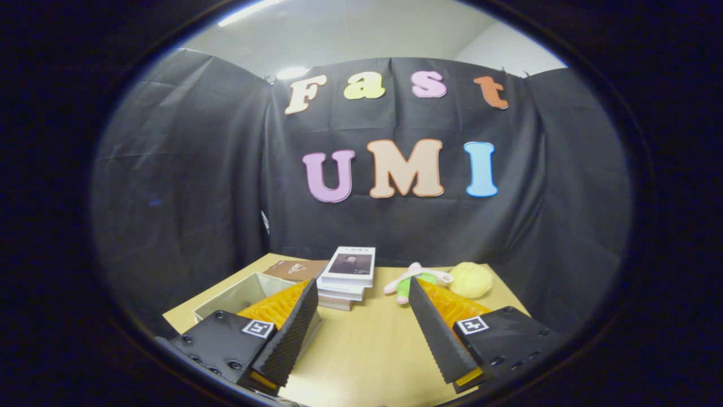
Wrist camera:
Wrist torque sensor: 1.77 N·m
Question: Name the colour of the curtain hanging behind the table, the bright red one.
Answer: The curtain behind the table is black, not bright red.

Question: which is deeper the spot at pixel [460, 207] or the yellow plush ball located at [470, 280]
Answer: spot at pixel [460, 207]

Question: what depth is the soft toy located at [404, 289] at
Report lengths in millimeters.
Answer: 529

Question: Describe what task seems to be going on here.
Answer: The gripper seems to be getting ready to pick something up from the tabletop, though exactly which item isn't clear.

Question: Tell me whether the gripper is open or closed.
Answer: The gripper is open, with a wide gap between its two fingers.

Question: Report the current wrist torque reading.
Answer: The wrist torque reads 1.77 N·m.

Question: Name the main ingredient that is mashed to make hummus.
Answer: Chickpeas

